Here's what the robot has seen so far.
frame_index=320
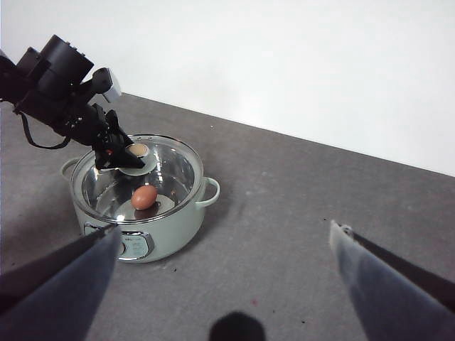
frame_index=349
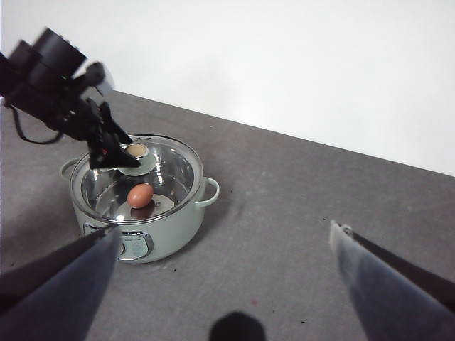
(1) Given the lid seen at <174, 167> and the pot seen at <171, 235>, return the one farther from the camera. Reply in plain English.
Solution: I'd go with the lid.
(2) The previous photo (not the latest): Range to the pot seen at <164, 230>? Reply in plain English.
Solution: 54.7 centimeters.
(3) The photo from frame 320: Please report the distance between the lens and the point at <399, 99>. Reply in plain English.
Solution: Roughly 79.1 centimeters from the viewpoint.
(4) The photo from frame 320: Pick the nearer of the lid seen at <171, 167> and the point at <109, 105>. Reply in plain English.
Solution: That would be the lid seen at <171, 167>.
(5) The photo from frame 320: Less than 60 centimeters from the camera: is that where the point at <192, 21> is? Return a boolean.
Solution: False
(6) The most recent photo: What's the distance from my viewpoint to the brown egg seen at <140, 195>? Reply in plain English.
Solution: Its depth is about 62.3 centimeters.
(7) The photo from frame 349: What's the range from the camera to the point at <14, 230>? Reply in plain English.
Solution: 64.1 centimeters or so.
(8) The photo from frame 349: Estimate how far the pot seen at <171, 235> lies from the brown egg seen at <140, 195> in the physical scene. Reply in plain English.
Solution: Looks like 11.4 centimeters.
